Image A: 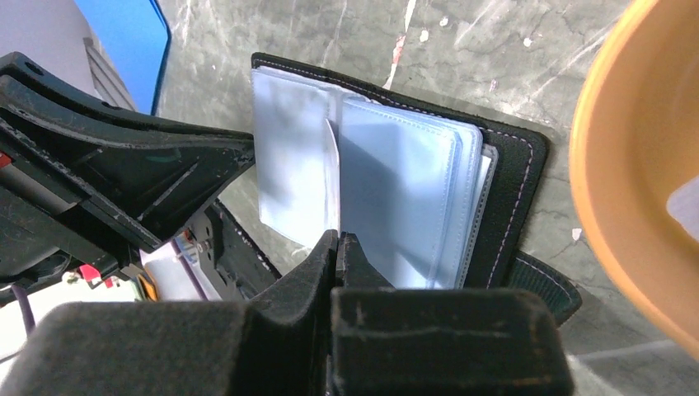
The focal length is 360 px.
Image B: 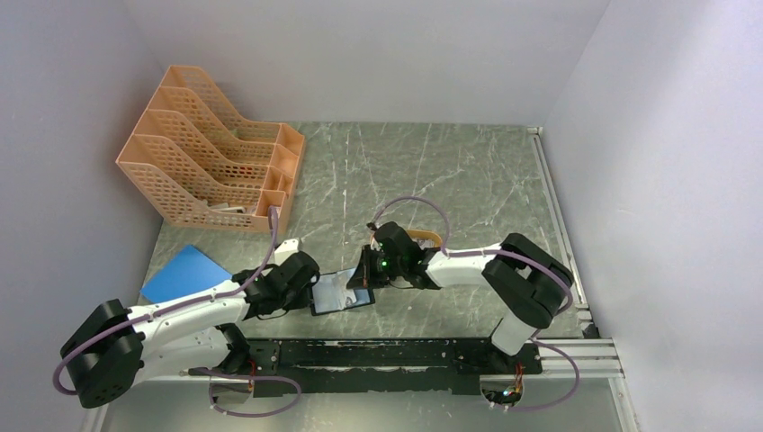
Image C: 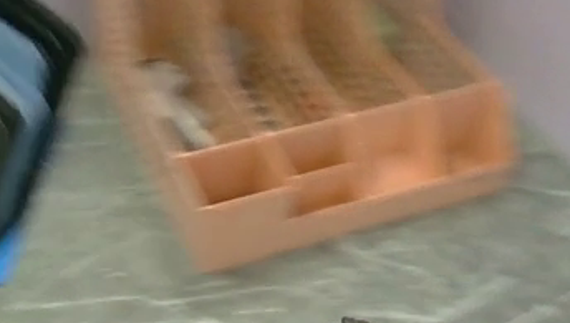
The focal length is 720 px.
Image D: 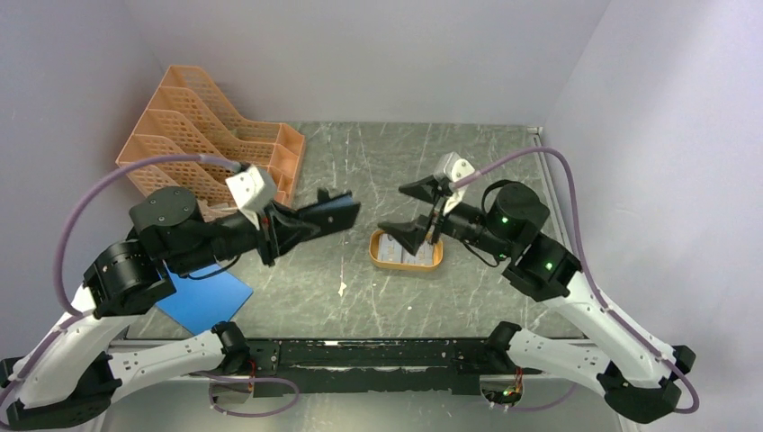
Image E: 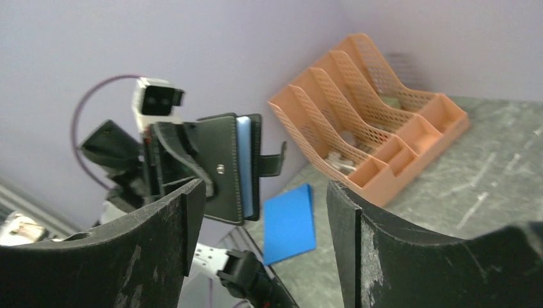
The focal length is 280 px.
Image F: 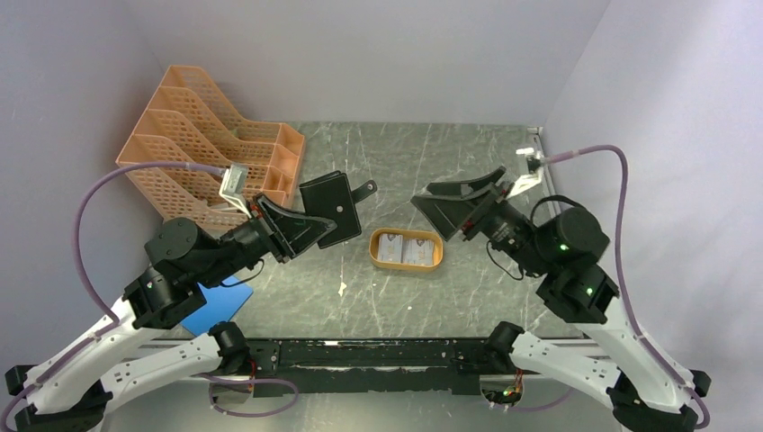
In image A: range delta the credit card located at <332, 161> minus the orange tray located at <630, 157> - 0.091 m
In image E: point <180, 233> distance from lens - 0.116 m
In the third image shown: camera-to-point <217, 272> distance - 0.635 m
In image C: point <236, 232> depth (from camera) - 0.611 m
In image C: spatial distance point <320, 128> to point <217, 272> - 0.158 m
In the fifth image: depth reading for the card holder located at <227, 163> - 0.262 m
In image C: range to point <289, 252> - 0.663 m
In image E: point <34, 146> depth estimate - 0.643 m
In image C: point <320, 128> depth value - 0.660 m
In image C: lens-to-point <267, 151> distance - 0.638 m
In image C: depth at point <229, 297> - 0.617 m
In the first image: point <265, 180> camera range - 0.218 m
